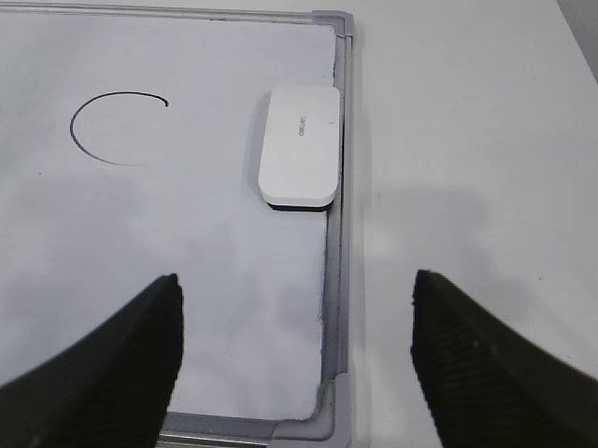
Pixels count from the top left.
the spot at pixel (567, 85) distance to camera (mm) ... 450
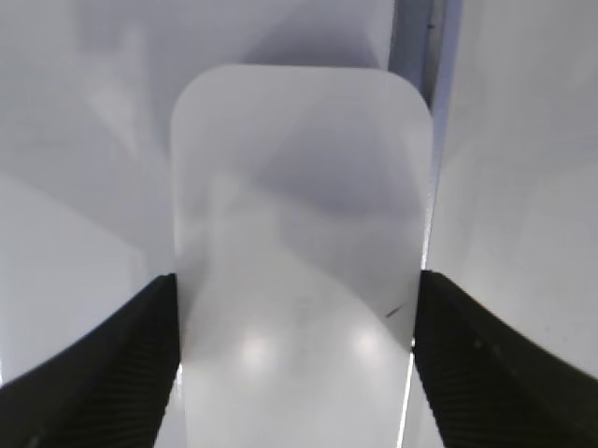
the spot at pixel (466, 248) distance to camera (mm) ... 152
